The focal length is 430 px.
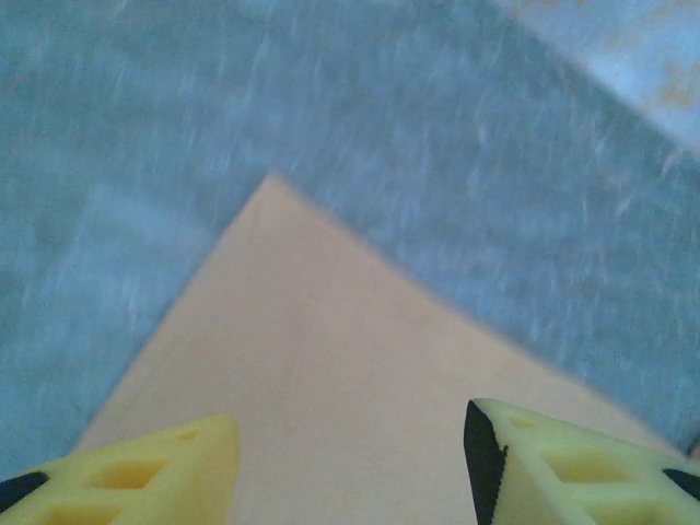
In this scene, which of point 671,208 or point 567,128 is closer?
point 567,128

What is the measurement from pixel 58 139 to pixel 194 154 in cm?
6.5

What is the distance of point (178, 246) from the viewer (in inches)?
8.94

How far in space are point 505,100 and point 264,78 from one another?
0.569 ft

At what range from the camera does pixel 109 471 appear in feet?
0.22

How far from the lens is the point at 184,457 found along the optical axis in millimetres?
68

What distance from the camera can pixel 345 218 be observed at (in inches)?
10.20

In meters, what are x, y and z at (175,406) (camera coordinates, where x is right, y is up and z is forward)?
(-0.086, -0.073, 0.219)

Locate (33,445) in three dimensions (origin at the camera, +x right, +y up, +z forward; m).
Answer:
(-0.144, -0.084, 0.197)

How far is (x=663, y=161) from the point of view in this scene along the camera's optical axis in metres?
0.36

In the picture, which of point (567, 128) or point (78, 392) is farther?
point (567, 128)

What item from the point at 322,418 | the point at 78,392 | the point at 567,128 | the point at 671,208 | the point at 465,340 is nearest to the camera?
the point at 78,392

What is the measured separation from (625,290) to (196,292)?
12.24 inches

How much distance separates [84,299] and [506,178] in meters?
0.27

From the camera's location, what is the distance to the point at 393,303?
26.3 cm

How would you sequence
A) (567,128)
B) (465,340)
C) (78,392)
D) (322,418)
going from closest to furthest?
(78,392), (322,418), (465,340), (567,128)

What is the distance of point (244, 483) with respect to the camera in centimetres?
22.5

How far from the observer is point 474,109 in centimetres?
29.8

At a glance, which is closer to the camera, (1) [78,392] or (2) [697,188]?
(1) [78,392]

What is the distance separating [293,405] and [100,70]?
0.21 metres

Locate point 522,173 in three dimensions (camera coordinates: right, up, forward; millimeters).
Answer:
(127, 65, 307)

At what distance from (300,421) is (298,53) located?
21.7cm

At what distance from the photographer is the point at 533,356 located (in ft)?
0.96
